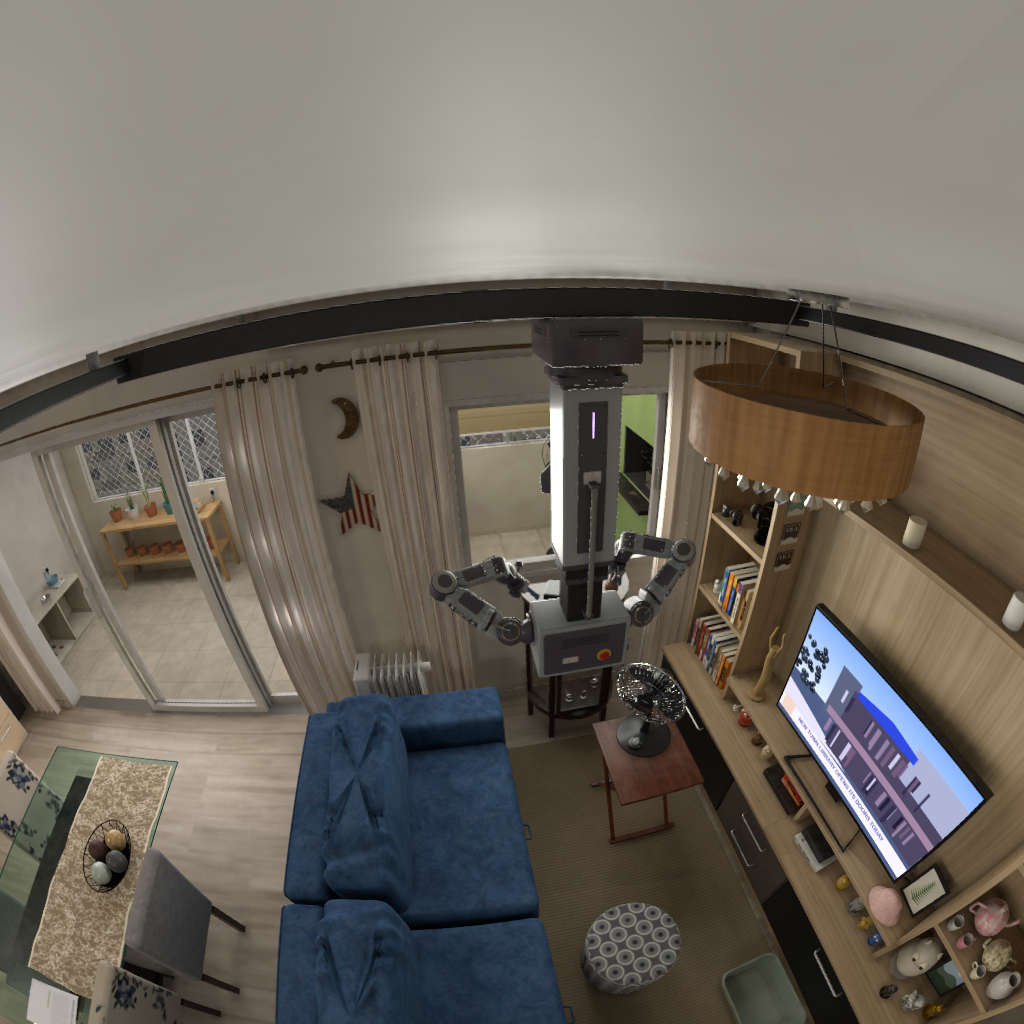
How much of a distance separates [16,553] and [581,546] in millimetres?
5340

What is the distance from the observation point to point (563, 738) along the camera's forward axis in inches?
107.29

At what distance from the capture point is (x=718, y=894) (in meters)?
1.69

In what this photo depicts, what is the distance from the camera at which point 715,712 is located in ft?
7.41

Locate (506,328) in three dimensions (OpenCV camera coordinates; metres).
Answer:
(-0.024, -0.817, 2.050)

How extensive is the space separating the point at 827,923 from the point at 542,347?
2338mm

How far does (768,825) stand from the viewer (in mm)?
1616

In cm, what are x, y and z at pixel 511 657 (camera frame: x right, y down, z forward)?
(-0.3, 90.4, 291.6)

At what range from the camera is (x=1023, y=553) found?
2.742ft

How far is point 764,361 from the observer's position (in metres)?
2.02

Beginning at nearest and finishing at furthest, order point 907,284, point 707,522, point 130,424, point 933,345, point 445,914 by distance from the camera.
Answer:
1. point 907,284
2. point 933,345
3. point 445,914
4. point 130,424
5. point 707,522

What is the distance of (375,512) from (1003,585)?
2.60 m

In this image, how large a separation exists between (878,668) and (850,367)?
1.14 m

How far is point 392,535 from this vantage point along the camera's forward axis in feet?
7.62

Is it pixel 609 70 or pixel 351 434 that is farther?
pixel 351 434

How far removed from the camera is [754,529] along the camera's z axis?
2.18m

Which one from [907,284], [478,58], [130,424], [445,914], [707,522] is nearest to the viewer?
[478,58]

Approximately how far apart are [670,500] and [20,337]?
2.55 metres

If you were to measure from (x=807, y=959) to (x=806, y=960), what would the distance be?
1.2 cm

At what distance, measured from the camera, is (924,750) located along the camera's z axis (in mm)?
1031

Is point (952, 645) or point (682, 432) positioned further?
point (682, 432)

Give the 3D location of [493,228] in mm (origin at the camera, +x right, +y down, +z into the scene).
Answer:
(-6, -88, 132)
